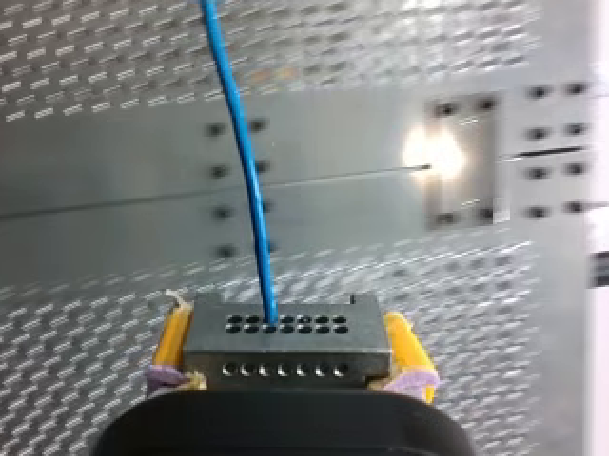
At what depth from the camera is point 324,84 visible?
422mm

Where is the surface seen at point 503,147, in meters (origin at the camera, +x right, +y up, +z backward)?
(0.150, 0.061, -0.443)

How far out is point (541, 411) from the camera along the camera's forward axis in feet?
1.567

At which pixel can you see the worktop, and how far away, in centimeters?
(18, 379), 42.5 centimeters

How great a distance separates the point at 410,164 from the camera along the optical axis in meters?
0.437

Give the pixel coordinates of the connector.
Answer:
(284, 329)

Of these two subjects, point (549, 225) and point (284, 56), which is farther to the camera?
point (549, 225)

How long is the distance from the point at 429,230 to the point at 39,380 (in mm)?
319

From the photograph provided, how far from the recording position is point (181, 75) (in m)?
0.410

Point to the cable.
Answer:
(242, 143)

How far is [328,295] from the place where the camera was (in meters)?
0.445

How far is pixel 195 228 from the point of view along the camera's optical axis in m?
0.425

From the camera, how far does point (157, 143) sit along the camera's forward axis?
16.31 inches

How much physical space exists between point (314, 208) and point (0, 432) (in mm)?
296

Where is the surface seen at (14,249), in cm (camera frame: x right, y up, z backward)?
(-21.3, -1.6, -41.3)

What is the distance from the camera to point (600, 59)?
461mm

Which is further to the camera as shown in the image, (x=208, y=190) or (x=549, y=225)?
(x=549, y=225)

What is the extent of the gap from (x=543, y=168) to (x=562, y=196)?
0.090 feet

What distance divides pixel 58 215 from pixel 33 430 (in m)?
0.168
